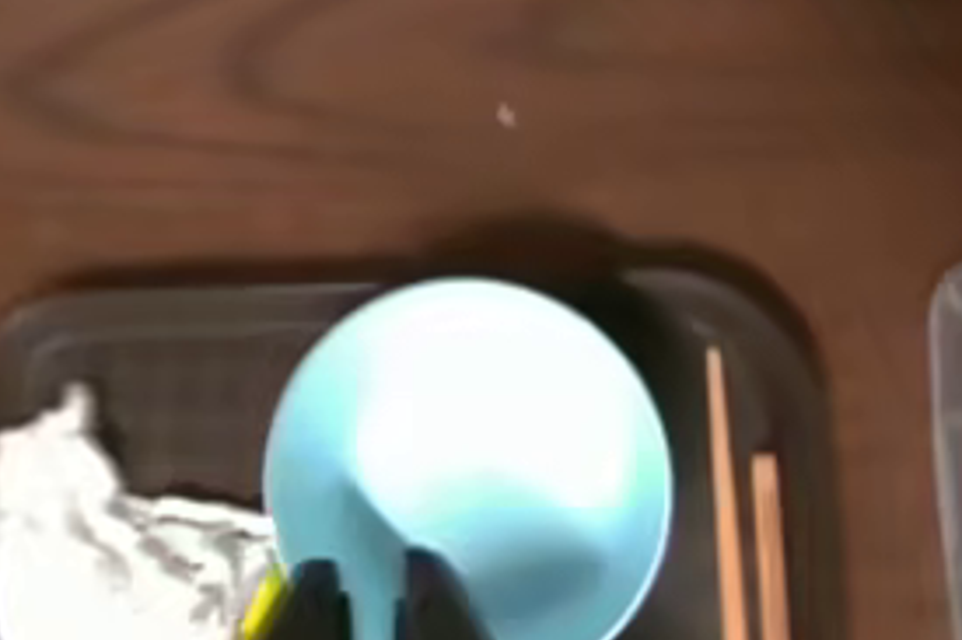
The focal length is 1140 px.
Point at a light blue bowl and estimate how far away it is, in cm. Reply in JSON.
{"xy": [470, 438], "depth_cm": 38.3}
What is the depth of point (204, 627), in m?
0.390
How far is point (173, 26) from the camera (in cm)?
46.0
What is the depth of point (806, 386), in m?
0.361
